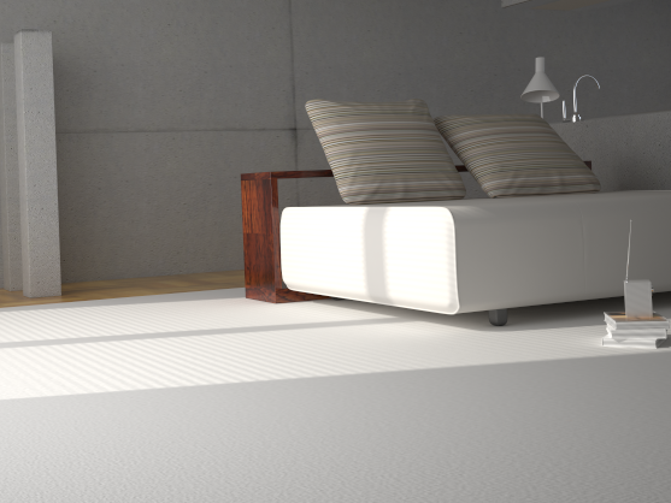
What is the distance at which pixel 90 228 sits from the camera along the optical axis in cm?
770

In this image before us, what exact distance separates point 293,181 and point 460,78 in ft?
6.12

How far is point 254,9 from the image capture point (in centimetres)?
827

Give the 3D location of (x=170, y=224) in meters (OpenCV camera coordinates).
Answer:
(-1.25, -0.20, 8.00)

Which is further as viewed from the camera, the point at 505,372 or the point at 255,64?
the point at 255,64

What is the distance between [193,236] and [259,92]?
1264mm

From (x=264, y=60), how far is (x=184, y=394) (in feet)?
17.6

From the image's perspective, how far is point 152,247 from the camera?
794 centimetres

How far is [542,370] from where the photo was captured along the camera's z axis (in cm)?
357

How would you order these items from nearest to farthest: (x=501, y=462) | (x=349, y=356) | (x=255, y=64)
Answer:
(x=501, y=462) → (x=349, y=356) → (x=255, y=64)

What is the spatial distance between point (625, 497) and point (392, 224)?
2.69 metres

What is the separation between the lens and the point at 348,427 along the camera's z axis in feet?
9.24

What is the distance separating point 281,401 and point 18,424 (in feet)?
2.48

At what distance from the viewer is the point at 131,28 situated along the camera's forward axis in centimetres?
779

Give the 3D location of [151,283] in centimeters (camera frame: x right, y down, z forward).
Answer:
(-128, 22, 735)

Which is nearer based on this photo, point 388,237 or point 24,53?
point 388,237

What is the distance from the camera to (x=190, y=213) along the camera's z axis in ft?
26.5

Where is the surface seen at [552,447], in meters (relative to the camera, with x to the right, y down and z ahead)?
(0.50, 0.45, 2.57)

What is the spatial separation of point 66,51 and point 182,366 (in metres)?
4.39

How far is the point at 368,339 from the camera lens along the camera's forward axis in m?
4.36

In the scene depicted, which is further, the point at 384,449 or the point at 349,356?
the point at 349,356

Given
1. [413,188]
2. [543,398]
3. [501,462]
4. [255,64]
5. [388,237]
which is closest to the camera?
[501,462]

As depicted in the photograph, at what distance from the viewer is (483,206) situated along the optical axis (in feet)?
14.9
